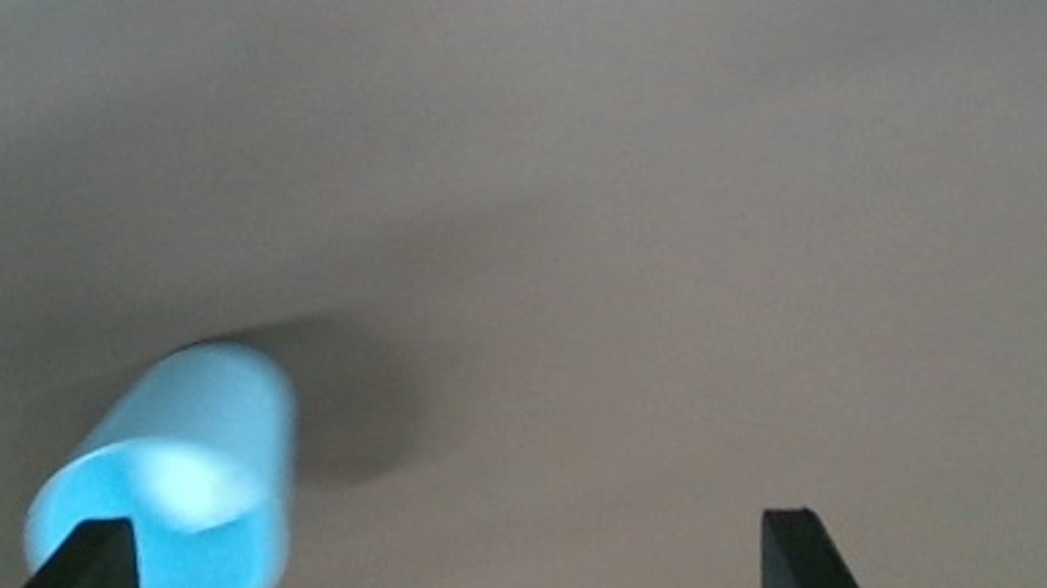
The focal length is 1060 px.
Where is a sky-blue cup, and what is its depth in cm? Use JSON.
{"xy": [211, 512], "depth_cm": 37.9}
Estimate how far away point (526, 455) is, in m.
0.431
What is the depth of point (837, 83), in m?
0.385
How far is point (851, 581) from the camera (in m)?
0.126
